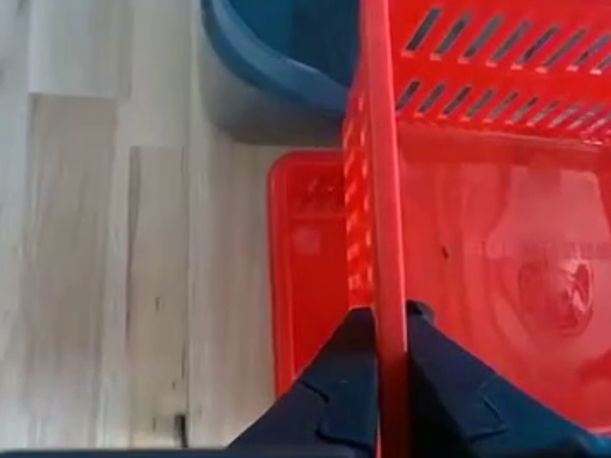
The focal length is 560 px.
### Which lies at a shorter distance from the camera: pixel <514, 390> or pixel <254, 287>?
pixel <514, 390>

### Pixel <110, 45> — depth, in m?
0.267

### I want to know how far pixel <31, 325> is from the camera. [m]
0.249

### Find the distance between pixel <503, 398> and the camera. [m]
0.068

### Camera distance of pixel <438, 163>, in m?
0.195

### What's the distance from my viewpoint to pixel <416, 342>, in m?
0.088

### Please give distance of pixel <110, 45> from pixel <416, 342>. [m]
0.235

